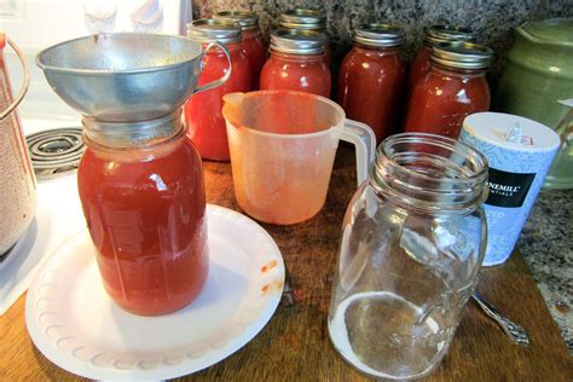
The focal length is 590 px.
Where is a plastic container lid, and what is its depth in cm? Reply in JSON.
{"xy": [502, 127], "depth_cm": 49.7}
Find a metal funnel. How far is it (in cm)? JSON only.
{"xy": [126, 74], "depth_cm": 35.4}
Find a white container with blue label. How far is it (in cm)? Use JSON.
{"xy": [509, 173], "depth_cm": 47.6}
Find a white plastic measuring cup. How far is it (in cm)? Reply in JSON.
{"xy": [288, 151], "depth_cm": 54.2}
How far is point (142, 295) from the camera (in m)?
0.442
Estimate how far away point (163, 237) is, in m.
0.428
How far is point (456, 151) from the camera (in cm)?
44.8
